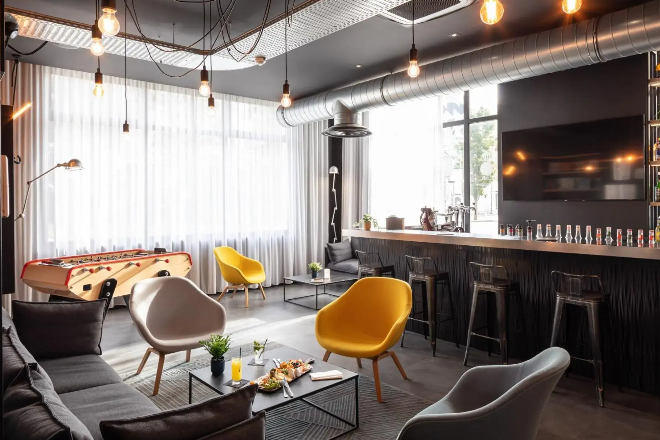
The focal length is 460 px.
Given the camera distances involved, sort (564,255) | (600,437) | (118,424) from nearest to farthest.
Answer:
(118,424), (600,437), (564,255)

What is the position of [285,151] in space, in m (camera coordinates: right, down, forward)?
(-0.79, -1.20, 8.03)

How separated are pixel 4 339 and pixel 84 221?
4033mm

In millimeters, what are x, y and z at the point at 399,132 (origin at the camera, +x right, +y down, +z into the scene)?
(1300, -1632, 8492)

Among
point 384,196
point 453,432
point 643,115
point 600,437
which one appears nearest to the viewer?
point 453,432

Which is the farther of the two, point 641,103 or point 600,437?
point 641,103

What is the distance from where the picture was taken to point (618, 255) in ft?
11.0

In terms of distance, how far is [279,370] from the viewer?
9.27 feet

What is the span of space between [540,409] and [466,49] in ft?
14.4

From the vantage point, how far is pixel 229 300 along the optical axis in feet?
22.1

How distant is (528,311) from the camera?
4.10m

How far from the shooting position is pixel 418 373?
385 centimetres

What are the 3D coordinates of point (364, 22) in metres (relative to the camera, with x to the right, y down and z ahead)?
(0.33, -1.93, 4.44)

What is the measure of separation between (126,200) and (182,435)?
5.57 meters

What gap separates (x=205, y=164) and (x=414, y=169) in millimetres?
3684

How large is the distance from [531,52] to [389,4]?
174 centimetres

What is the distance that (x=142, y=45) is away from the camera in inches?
172

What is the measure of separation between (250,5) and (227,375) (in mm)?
3119

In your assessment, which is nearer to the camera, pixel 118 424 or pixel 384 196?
pixel 118 424

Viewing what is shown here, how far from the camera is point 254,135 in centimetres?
763

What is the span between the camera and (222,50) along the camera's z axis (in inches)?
185

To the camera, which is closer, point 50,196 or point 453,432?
point 453,432

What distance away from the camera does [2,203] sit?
1447 mm
